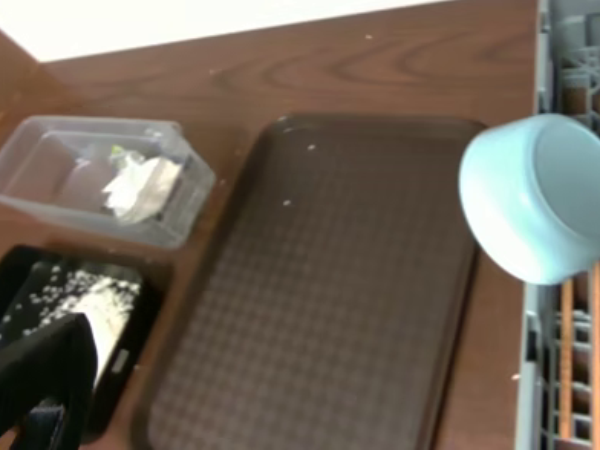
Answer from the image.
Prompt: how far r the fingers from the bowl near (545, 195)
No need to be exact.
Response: 24 cm, roughly.

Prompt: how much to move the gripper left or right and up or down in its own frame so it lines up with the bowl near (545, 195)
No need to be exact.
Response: Shift 12 cm right and 7 cm down.

